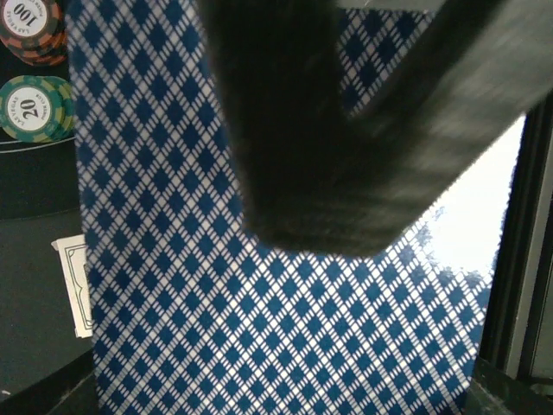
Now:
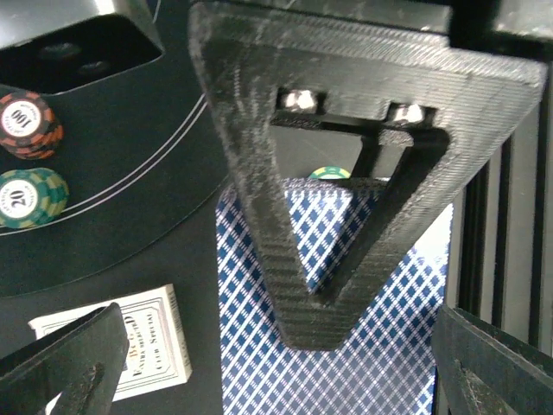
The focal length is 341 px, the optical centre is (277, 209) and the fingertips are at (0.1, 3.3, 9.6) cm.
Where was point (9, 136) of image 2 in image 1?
[13, 35]
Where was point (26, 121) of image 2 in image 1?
[31, 18]
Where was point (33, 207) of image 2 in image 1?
[46, 118]
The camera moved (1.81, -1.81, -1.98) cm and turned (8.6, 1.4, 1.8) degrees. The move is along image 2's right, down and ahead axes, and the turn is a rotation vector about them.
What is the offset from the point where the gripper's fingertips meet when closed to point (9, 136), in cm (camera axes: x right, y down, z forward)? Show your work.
Same point in image 1: (13, 35)
Lens distortion: small
With the camera's turn undone = (13, 35) rotated by (-8.6, -1.4, -1.8) degrees = (12, 101)
Parallax in y = 101 − 136 = -35 px
Pixels from centre = 101 − 209 = -108 px
Depth = (focal length × move down − pixels from centre × move ahead) / parallax = (341 × (-1.81) − (-108) × (-1.98)) / (-35) = (-617.21 − 213.84) / (-35) = -831.05 / (-35) = 23.7 cm
Right of the camera ≈ -19.0 cm
Down from the camera ≈ -5.2 cm
Offset = (right, down, depth) − fingertips = (-19.0, -5.2, 23.7) − (0.1, 3.3, 9.6) = (-19.1, -8.5, 14.1) cm
Would the fingertips close on that exact spot? no
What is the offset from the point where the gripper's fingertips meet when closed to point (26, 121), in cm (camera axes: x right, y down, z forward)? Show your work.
Same point in image 1: (31, 18)
Lens distortion: small
With the camera's turn undone = (31, 18) rotated by (-8.6, -1.4, -1.8) degrees = (30, 85)
Parallax in y = 85 − 121 = -36 px
Pixels from centre = 85 − 209 = -124 px
Depth = (focal length × move down − pixels from centre × move ahead) / parallax = (341 × (-1.81) − (-124) × (-1.98)) / (-36) = (-617.21 − 245.52) / (-36) = -862.73 / (-36) = 24.0 cm
Right of the camera ≈ -18.0 cm
Down from the camera ≈ -6.3 cm
Offset = (right, down, depth) − fingertips = (-18.0, -6.3, 24.0) − (0.1, 3.3, 9.6) = (-18.1, -9.6, 14.4) cm
Would the fingertips close on that exact spot? no
